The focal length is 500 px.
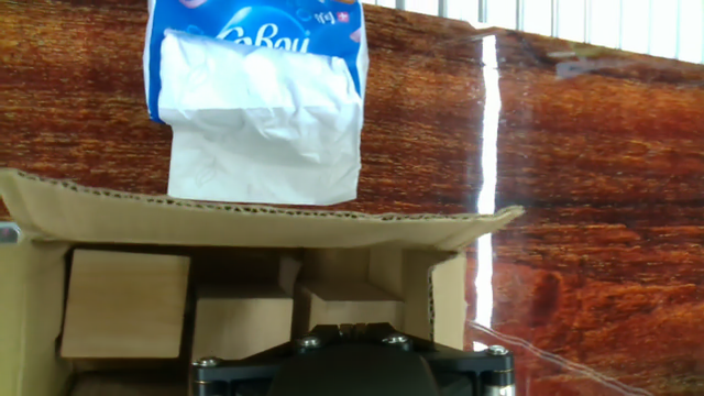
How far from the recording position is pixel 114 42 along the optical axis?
1.118 feet

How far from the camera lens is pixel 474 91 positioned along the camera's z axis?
0.443 metres

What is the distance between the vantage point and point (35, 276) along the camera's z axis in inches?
8.56

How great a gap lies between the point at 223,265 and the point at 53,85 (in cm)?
16.5

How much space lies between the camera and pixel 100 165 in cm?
34.0

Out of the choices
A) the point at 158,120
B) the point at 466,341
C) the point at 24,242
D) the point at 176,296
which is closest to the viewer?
the point at 24,242

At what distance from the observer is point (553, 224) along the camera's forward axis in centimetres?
47.9

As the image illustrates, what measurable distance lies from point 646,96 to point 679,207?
0.126 m

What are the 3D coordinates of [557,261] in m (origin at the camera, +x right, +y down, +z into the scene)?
(0.194, 0.054, 0.482)

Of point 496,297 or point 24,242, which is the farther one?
point 496,297

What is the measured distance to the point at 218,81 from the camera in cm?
31.8

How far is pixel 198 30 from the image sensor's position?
1.037 ft

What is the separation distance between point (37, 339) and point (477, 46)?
1.280 ft

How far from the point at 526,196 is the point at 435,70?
0.146 metres

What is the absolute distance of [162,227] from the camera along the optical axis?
0.200 meters

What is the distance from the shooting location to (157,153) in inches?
13.88

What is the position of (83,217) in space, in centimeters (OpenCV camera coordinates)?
(-10.2, 0.4, 18.6)

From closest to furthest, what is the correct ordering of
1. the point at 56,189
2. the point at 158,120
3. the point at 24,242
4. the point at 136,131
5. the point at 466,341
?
the point at 56,189 < the point at 24,242 < the point at 158,120 < the point at 136,131 < the point at 466,341

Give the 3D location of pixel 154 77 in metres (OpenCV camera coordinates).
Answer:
(-0.126, -0.079, 0.310)

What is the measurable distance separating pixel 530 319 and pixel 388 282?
0.590 feet

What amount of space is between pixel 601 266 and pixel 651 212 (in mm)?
87

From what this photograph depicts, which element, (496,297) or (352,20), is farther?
(496,297)
